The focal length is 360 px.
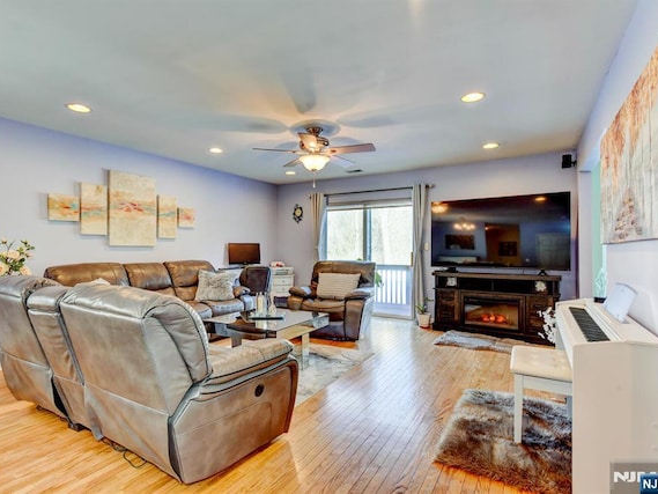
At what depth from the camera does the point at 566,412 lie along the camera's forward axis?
2.69 metres

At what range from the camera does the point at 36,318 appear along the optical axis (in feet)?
6.88

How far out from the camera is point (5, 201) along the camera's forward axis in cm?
352

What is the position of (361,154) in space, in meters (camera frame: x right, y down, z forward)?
(0.44, -1.29, 5.01)

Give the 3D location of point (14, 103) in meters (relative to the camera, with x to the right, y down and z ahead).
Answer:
(-2.86, -1.30, 3.12)

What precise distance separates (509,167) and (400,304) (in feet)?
9.22

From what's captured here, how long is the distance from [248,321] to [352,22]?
8.99 feet

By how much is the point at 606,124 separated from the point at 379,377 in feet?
9.20

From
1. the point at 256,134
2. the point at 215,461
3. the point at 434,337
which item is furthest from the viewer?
the point at 434,337

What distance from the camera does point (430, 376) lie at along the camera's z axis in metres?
3.50

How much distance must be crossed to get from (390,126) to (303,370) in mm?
2717

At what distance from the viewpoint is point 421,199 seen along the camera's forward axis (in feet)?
19.6

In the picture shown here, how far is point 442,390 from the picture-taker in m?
3.16

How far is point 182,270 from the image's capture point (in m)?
5.06

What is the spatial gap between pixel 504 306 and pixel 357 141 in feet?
10.0

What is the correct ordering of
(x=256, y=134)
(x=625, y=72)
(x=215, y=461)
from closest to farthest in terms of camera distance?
1. (x=215, y=461)
2. (x=625, y=72)
3. (x=256, y=134)

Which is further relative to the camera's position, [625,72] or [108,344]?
[625,72]

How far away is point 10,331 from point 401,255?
538 centimetres

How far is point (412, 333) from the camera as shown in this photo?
5.24 metres

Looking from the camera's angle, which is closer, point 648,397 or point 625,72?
point 648,397

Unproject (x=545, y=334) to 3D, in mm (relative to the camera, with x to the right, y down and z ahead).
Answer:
(2749, 1121, 4696)

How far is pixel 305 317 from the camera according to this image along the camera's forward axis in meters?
3.83

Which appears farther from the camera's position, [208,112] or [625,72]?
[208,112]
